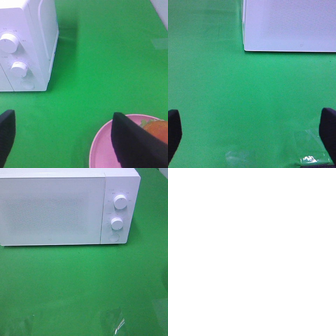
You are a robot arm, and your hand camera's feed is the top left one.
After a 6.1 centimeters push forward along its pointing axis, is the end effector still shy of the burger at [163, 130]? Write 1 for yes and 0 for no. 1
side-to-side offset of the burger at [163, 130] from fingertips Right by 154 millimeters
